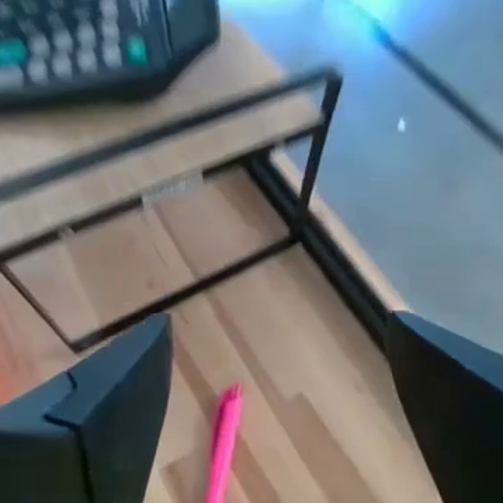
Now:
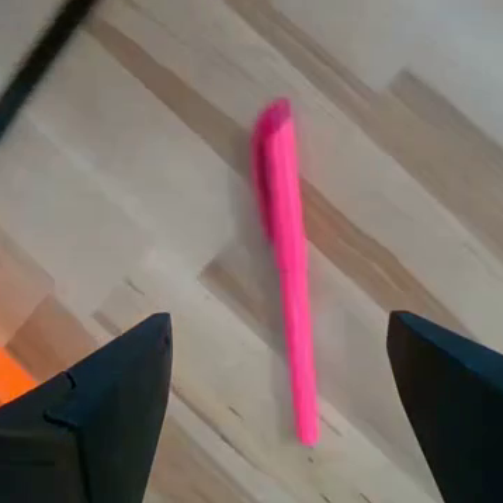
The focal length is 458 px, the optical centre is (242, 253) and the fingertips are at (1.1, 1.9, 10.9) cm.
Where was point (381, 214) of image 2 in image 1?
[275, 466]
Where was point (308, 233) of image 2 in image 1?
[232, 464]
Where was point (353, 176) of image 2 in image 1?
[265, 439]
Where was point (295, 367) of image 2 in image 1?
out of view
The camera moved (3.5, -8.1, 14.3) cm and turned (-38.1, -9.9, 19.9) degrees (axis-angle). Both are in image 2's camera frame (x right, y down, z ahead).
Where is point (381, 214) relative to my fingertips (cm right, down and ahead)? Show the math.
In image 1: (275, 466)
Lens distortion: small
Without the rotation = (275, 466) rotated by (38.1, 9.9, -19.9) degrees = (370, 115)
Disparity in y = 115 - 214 = -99 px
Pixels from centre = 115 - 253 = -138 px
Depth = (focal length * move down - pixels from centre * move ahead) / disparity = (458 * (-8.1) - (-138) * 14.3) / (-99) = (-3709.8 - (-1973.4)) / (-99) = -1736.4 / (-99) = 17.5 cm
Right of the camera = (x - centre x) * depth / focal length = (381 - 242) * 17.5 / 458 = 5.3 cm
Down from the camera = (y - centre y) * depth / focal length = (214 - 253) * 17.5 / 458 = -1.5 cm
From the fingertips = (right, down, depth) - fingertips = (5.3, -1.5, 17.5) - (1.1, 1.9, 10.9) = (4.2, -3.4, 6.6) cm
Would the fingertips close on that exact spot? no
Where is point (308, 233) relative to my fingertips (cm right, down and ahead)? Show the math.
In image 1: (232, 464)
Lens distortion: small
Without the rotation = (232, 464) rotated by (38.1, 9.9, -19.9) degrees = (328, 127)
Disparity in y = 127 - 233 = -106 px
Pixels from centre = 127 - 253 = -126 px
Depth = (focal length * move down - pixels from centre * move ahead) / disparity = (458 * (-8.1) - (-126) * 14.3) / (-106) = (-3709.8 - (-1801.8)) / (-106) = -1908 / (-106) = 18.0 cm
Right of the camera = (x - centre x) * depth / focal length = (308 - 242) * 18.0 / 458 = 2.6 cm
Down from the camera = (y - centre y) * depth / focal length = (233 - 253) * 18.0 / 458 = -0.8 cm
From the fingertips = (right, down, depth) - fingertips = (2.6, -0.8, 18.0) - (1.1, 1.9, 10.9) = (1.5, -2.7, 7.1) cm
Would the fingertips close on that exact spot? no
